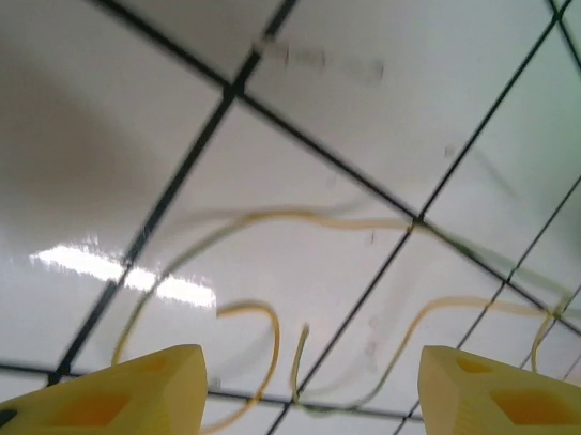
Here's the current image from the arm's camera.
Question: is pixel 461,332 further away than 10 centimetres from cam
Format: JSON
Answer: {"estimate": true}

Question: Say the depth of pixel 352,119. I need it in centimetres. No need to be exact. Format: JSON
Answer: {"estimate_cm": 14}

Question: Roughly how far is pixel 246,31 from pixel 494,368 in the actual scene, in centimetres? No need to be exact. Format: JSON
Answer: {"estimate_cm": 10}

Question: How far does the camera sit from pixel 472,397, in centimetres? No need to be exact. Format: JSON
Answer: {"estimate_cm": 7}

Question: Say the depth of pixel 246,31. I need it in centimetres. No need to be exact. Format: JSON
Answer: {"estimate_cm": 11}

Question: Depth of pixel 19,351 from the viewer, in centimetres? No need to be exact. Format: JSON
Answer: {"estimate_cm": 12}

